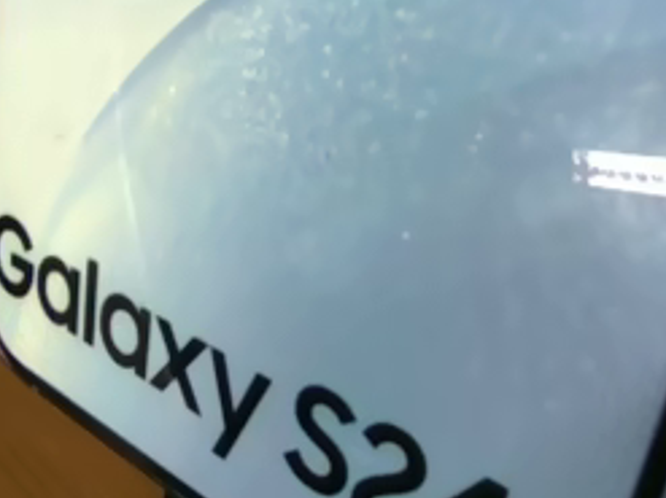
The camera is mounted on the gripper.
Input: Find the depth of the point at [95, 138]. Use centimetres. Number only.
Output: 7.4
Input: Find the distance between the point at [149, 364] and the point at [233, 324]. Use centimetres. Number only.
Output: 1.1
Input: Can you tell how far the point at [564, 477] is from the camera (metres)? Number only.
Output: 0.053
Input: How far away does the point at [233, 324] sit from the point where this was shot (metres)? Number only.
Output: 0.066
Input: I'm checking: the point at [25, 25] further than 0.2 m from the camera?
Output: no
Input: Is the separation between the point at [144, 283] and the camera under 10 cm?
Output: yes
